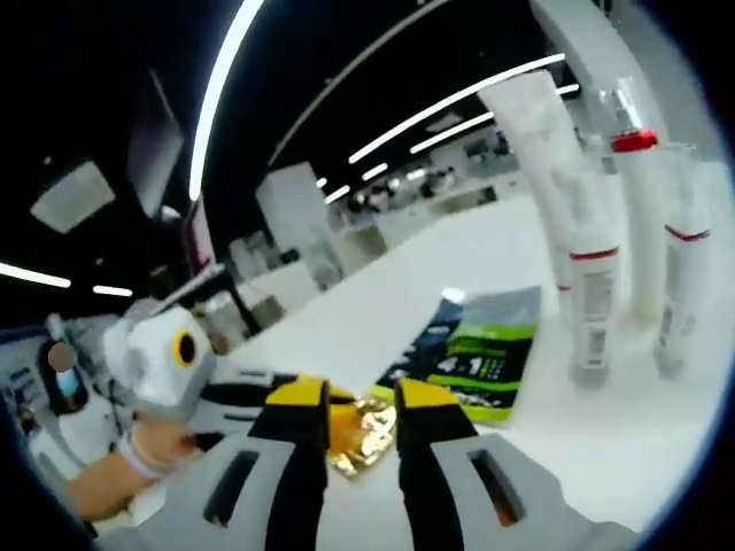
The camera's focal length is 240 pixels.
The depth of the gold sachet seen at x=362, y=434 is 14.7 cm.
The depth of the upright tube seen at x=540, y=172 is 11.8 cm.
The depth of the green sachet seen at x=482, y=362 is 16.1 cm.
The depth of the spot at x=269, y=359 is 34.9 cm.
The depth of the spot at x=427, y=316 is 27.8 cm.
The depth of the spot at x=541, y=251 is 28.1 cm.
